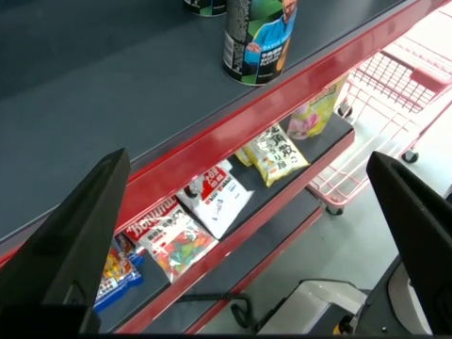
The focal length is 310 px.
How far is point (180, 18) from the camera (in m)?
0.379
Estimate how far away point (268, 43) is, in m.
0.288
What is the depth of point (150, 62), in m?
0.330
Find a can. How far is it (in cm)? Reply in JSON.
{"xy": [260, 19], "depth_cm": 27.1}
